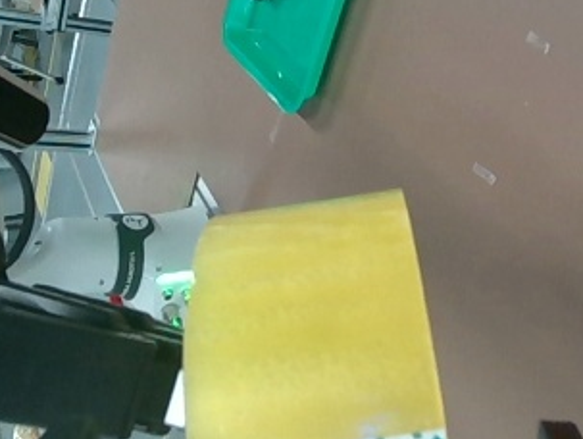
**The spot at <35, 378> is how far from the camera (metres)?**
0.325m

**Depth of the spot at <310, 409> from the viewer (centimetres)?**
18.2cm

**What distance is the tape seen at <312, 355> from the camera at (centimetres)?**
18.7cm

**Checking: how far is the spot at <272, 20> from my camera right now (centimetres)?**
99.7cm

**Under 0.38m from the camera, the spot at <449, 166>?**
nope

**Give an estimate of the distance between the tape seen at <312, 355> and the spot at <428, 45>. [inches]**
23.6in

